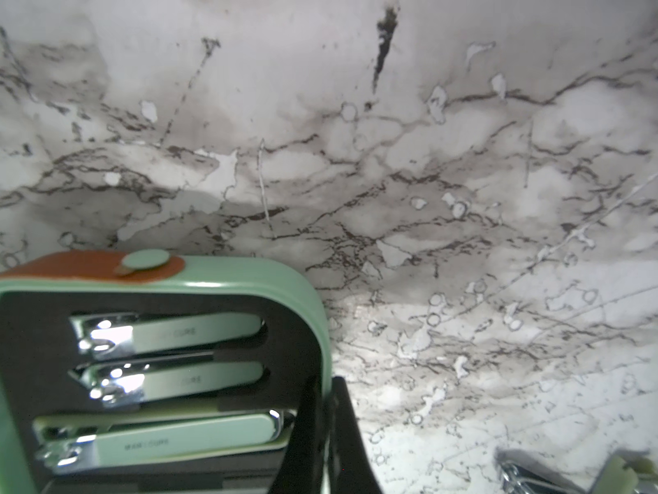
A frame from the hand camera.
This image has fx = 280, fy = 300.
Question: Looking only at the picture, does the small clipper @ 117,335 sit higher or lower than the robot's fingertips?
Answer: Higher

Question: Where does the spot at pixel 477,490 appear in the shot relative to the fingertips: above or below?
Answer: Below

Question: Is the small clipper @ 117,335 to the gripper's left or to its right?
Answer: Left

